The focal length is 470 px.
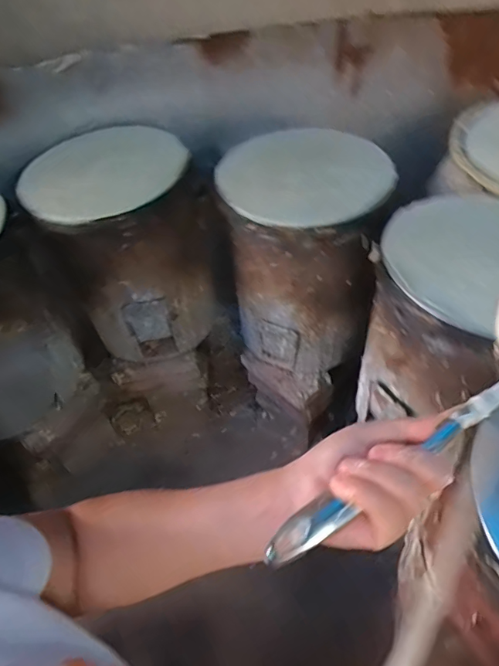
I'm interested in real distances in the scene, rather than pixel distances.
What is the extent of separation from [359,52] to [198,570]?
4.467ft

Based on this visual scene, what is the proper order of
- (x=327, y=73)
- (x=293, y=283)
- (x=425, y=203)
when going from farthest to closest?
(x=327, y=73), (x=293, y=283), (x=425, y=203)

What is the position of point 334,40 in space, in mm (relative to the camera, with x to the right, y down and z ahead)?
(224, -774, 1250)

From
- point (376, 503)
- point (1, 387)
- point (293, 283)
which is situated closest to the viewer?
point (376, 503)

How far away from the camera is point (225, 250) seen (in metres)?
1.312

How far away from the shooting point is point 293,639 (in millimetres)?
1240

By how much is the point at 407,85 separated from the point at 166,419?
4.289 feet

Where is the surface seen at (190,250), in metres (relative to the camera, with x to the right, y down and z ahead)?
(-0.144, -0.201, 1.154)

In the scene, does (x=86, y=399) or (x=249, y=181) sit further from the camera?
(x=86, y=399)

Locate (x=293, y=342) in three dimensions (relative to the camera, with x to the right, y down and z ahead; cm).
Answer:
(11.2, 2.5, 121.6)

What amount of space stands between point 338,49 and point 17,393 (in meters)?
1.239

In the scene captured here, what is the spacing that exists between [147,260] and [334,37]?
774 mm

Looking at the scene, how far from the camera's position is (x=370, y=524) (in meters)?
0.298

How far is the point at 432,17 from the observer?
1.222m

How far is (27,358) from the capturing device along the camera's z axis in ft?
3.896

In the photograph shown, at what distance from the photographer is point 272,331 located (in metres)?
1.224

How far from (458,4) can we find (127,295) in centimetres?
114.8

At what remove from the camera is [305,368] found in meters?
1.289

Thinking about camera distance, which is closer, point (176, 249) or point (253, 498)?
point (253, 498)

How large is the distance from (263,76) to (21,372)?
3.300 feet

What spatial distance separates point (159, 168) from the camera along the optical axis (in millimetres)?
1173

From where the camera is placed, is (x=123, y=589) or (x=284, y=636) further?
(x=284, y=636)

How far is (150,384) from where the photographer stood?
58.26 inches
